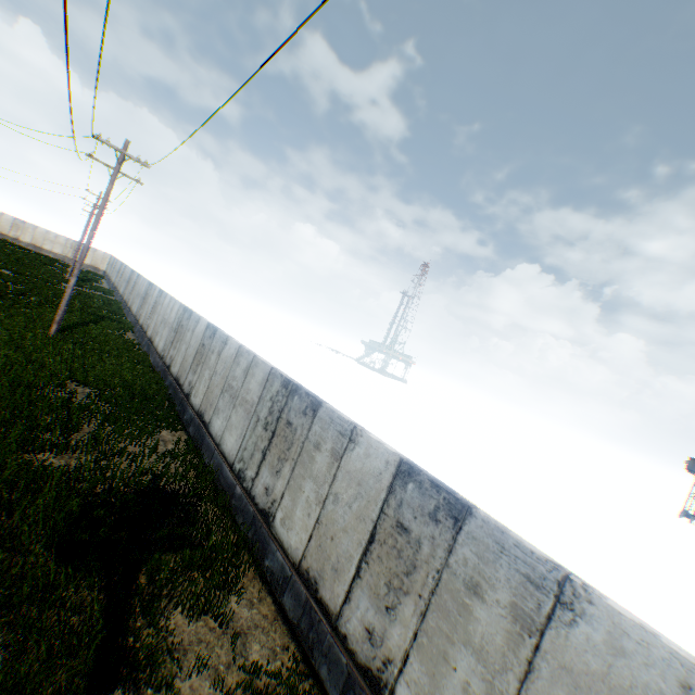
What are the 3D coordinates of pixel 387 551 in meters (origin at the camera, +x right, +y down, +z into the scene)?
(0.60, 3.09, 5.27)

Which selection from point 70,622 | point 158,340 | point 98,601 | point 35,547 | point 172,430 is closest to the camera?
point 70,622

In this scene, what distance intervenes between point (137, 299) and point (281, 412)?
979 inches

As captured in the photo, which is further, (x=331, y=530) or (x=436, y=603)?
(x=331, y=530)

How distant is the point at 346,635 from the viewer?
5359 millimetres

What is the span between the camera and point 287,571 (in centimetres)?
664

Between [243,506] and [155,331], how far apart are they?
1514 cm

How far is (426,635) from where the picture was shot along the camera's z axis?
14.8 ft

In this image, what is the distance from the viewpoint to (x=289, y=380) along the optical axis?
8523mm

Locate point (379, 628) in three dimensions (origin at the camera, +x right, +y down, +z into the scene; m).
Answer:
(0.46, 4.05, 5.01)

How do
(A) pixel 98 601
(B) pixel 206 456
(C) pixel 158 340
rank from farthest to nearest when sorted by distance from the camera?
(C) pixel 158 340, (B) pixel 206 456, (A) pixel 98 601

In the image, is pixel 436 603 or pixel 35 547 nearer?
pixel 436 603

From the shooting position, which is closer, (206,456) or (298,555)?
(298,555)

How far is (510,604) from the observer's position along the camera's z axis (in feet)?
13.0

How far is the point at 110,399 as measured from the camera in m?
12.1

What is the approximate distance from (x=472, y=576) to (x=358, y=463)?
2.43 meters

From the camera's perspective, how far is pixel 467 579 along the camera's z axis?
4352 millimetres

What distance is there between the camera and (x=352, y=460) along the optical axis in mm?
6297

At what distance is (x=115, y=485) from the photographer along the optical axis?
7.86 meters

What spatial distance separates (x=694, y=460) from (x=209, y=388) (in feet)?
218

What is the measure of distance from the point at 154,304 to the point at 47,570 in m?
19.7

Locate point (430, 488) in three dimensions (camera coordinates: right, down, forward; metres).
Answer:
(1.21, 2.04, 5.05)

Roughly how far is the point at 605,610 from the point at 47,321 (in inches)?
920
